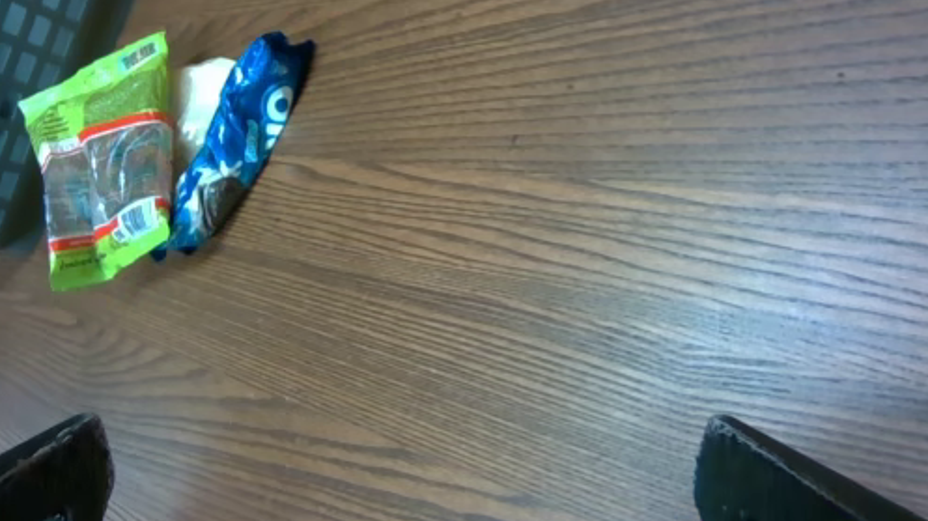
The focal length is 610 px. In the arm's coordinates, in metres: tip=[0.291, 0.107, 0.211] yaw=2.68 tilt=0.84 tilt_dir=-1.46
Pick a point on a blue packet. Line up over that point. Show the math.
Blue packet: at (266, 79)
Where the gripper would land: (651, 404)
Offset right in the image ≈ -0.231 m
Offset up in the image ≈ 0.213 m
Image right, in the arm's axes = (cos(yaw), sin(yaw)) = (cos(2.68), sin(2.68)) = (-0.895, 0.445)
Image up, in the arm's axes = (-sin(yaw), cos(yaw)) = (-0.445, -0.895)
Move = offset right × image right + offset up × image up = -0.231 × (-0.895, 0.445) + 0.213 × (-0.445, -0.895) = (0.112, -0.293) m
Goal = tip + move = (0.291, 0.107) + (0.112, -0.293) = (0.403, -0.186) m
Distance to move = √(0.112² + (-0.293)²) = 0.314 m
Lined up to begin with (within 0.02 m)? 0.314 ≥ 0.02, so no
